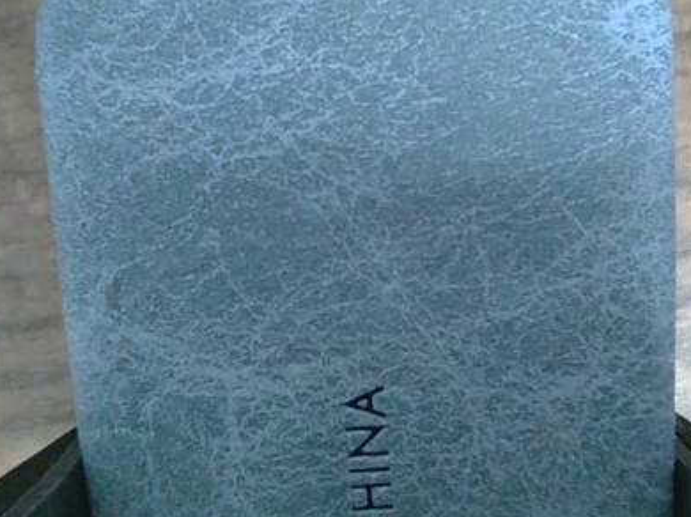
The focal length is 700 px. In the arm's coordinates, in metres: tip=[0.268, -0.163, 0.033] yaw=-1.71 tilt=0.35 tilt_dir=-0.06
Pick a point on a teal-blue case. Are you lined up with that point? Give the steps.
Teal-blue case: pixel (365, 285)
Going straight down, the gripper lands at: (385, 455)
Error right in the picture ≈ -0.002 m
Error up in the picture ≈ 0.028 m
Picture right, in the arm's axes = (cos(yaw), sin(yaw)) = (cos(-1.71), sin(-1.71)) = (-0.139, -0.990)
Picture up, in the arm's axes = (-sin(yaw), cos(yaw)) = (0.990, -0.139)
Move = error right × picture right + error up × picture up = -0.002 × (-0.139, -0.990) + 0.028 × (0.990, -0.139) = (0.028, -0.002) m
Target = tip + move = (0.268, -0.163) + (0.028, -0.002) = (0.296, -0.165) m
Length of the move = √(0.028² + (-0.002)²) = 0.028 m
Lined up (within 0.02 m)? 0.028 ≥ 0.02, so no
